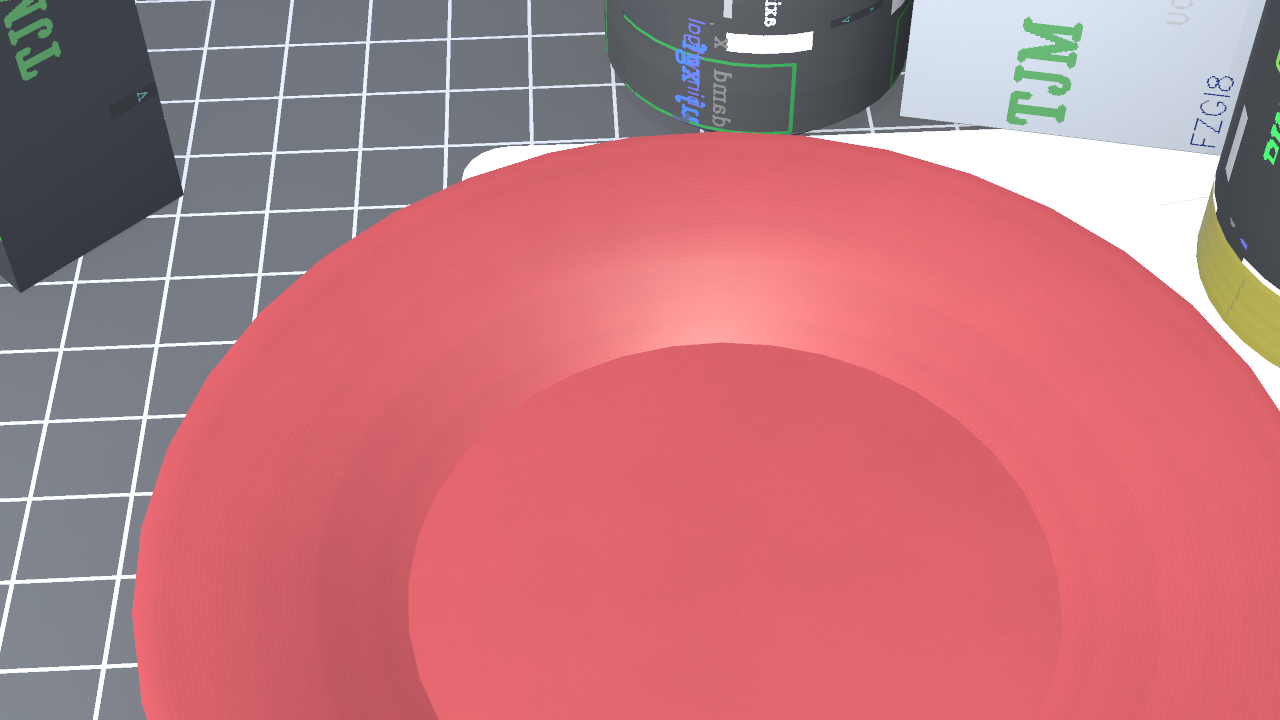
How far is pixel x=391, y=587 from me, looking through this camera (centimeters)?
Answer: 29.7
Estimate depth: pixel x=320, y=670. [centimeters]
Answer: 28.1
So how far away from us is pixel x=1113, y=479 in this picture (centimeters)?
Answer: 30.5
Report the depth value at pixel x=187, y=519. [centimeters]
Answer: 29.1
